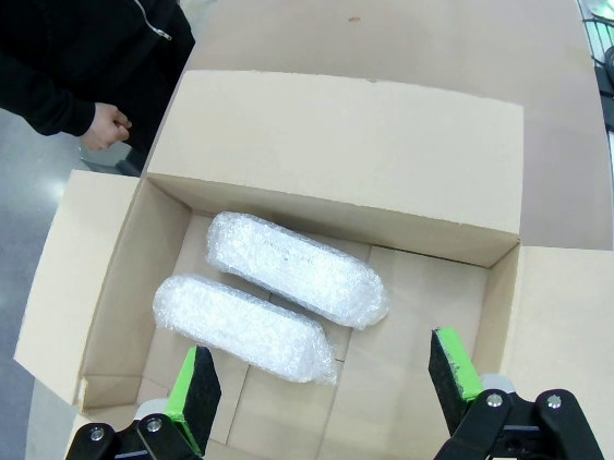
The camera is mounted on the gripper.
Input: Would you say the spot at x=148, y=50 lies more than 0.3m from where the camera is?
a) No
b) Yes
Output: b)
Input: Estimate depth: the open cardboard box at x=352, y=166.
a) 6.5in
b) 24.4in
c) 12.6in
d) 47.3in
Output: c)
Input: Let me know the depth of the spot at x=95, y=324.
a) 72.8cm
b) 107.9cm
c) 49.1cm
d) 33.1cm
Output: d)
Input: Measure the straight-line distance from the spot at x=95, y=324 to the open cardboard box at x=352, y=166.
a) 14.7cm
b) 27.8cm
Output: b)
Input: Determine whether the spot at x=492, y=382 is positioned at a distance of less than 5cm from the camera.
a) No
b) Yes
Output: a)
